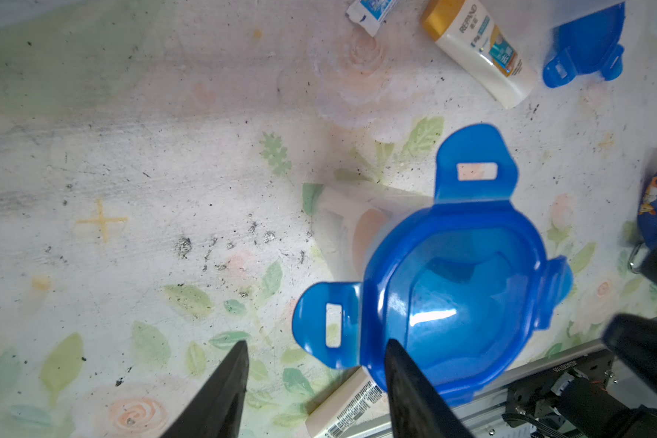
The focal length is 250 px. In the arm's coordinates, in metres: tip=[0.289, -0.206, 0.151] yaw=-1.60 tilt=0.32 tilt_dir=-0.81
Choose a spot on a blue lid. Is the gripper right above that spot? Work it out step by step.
Blue lid: pixel (462, 285)
Going straight down, the gripper lands at: (315, 341)
Offset right in the picture ~ 0.061 m
Offset up in the picture ~ 0.021 m
Picture right, in the arm's axes = (cos(yaw), sin(yaw)) = (cos(-1.60), sin(-1.60)) = (-0.029, -1.000)
Picture up, in the arm's axes = (-sin(yaw), cos(yaw)) = (1.000, -0.029)
Move = offset right * picture right + offset up * picture up = 0.061 * (-0.029, -1.000) + 0.021 * (1.000, -0.029) = (0.019, -0.062) m
Target = tip + move = (0.289, -0.206) + (0.019, -0.062) = (0.308, -0.268) m
Length of the move = sqrt(0.019**2 + (-0.062)**2) = 0.065 m
Lined up (within 0.02 m)? 0.065 >= 0.02, so no
